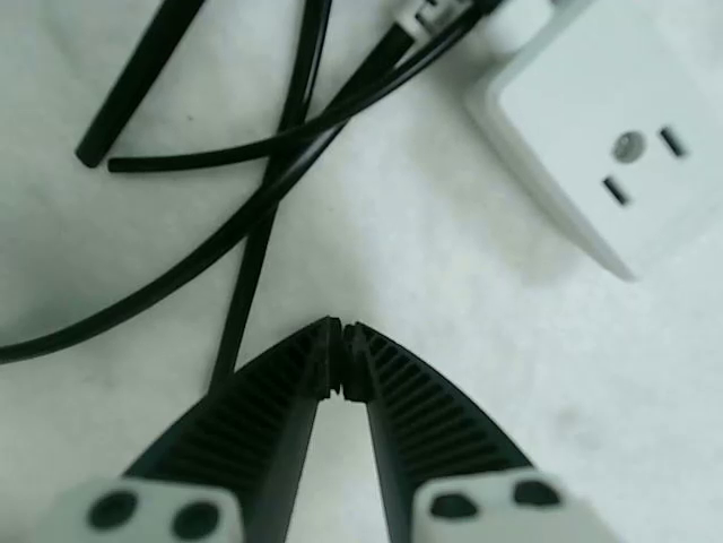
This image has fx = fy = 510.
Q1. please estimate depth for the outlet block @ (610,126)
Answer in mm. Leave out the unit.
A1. 94

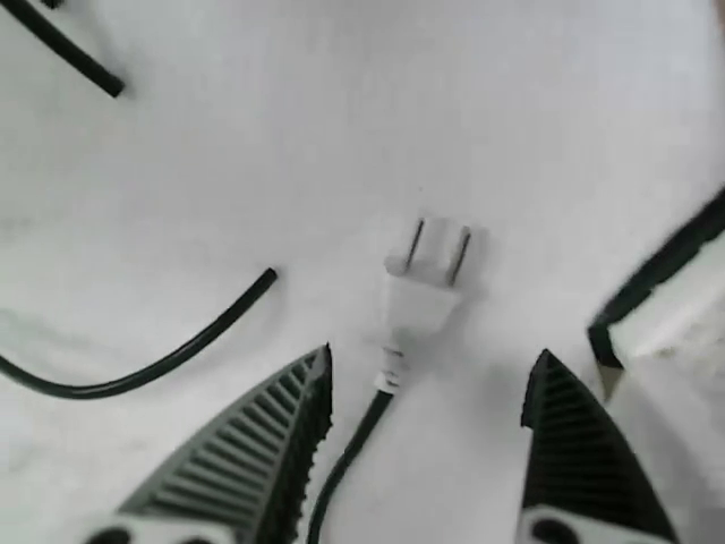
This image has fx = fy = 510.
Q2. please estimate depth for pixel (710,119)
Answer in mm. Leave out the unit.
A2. 123

